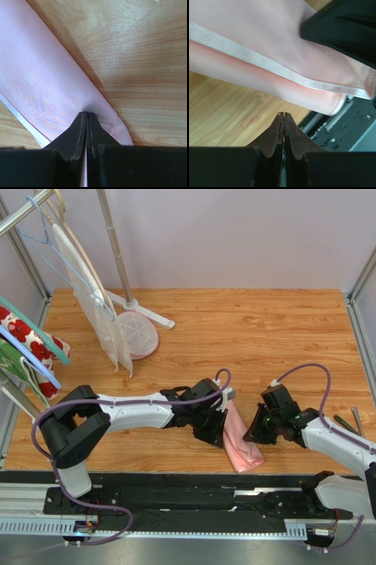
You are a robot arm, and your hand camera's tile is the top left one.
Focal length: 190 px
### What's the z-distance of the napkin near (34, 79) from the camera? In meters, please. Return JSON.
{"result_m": 0.150}

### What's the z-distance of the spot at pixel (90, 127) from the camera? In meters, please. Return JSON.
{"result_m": 0.110}

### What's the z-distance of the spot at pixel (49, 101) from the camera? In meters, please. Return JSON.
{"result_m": 0.154}

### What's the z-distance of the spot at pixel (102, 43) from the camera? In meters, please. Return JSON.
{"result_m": 0.121}

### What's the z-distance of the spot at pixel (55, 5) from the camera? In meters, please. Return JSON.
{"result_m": 0.121}

